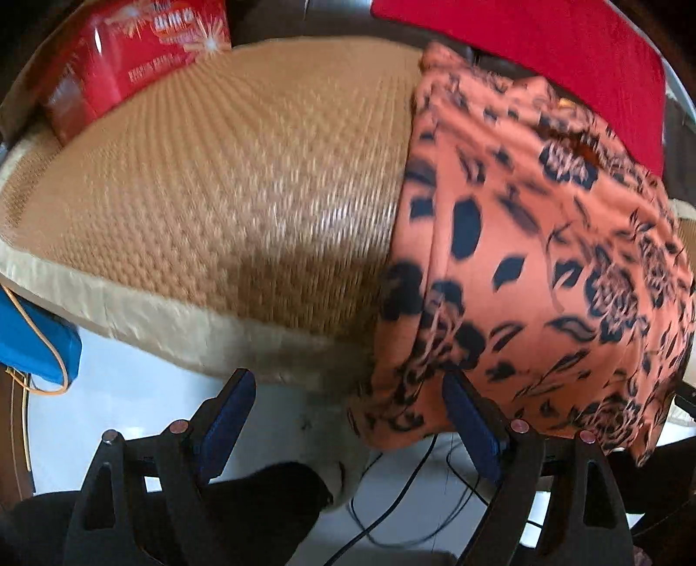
(1) Next: pixel [453, 338] or pixel [267, 193], which is closer to the camera?
Solution: pixel [453, 338]
(2) Next: the floral garment located at [544, 270] or pixel [179, 108], which is closer to the camera?
Solution: floral garment located at [544, 270]
(3) Next: pixel [295, 196] or pixel [400, 277], which is closer to the camera?
Solution: pixel [400, 277]
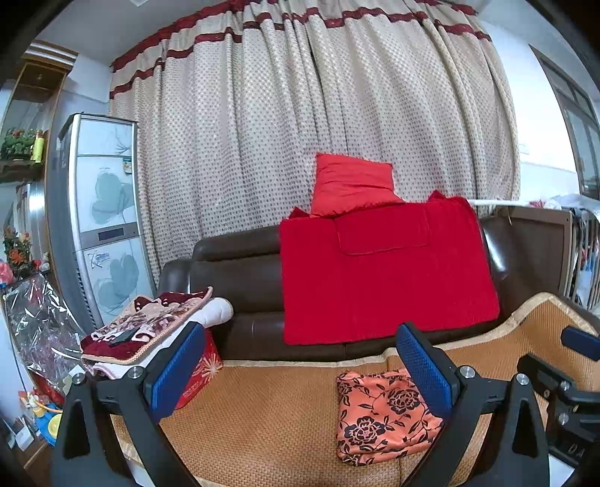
(4) Next: the standing air conditioner located at [104, 210] or pixel [192, 307], which is closer to the camera?
Solution: pixel [192, 307]
(5) Next: pixel [353, 451] or pixel [125, 280], which is closer to the camera?
Solution: pixel [353, 451]
(6) Next: pixel [173, 255] or pixel [301, 101], which is closer to the camera?
Solution: pixel [301, 101]
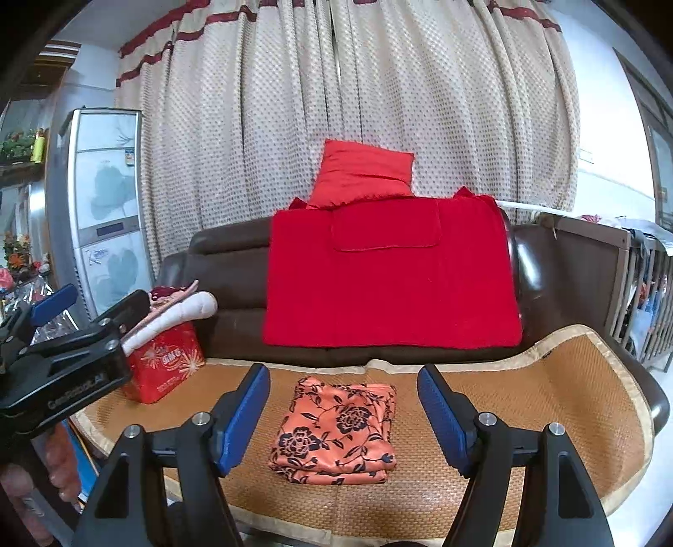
(7) Next: the woven mat located at [525, 404] or the red box located at [164, 361], which is closer to the camera?
Solution: woven mat
(8) Next: the red cushion located at [361, 172] or the folded garment located at [336, 425], which is closer to the camera?
Solution: folded garment
(9) Next: the red blanket located at [391, 277] or pixel [301, 419], which is closer to the camera?
Solution: pixel [301, 419]
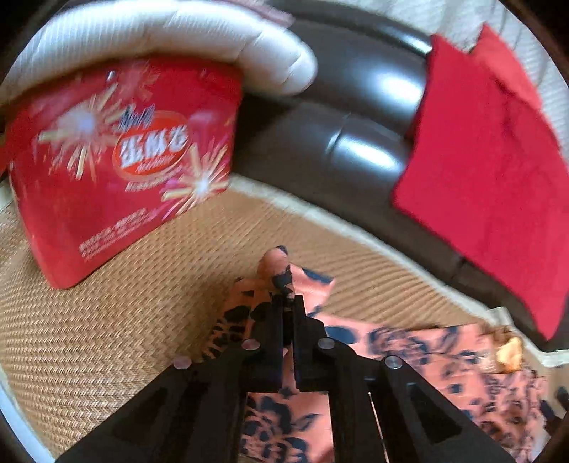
(10) Next: pixel [375, 231] or the woven mat located at [107, 320], which is closer to the camera?
Solution: woven mat located at [107, 320]
(11) Next: the red snack box located at [117, 160] or pixel [168, 133], which is closer to the camera?
Solution: red snack box located at [117, 160]
(12) Next: pixel [389, 218] or pixel [168, 242], which is closer to the camera?
Solution: pixel [168, 242]
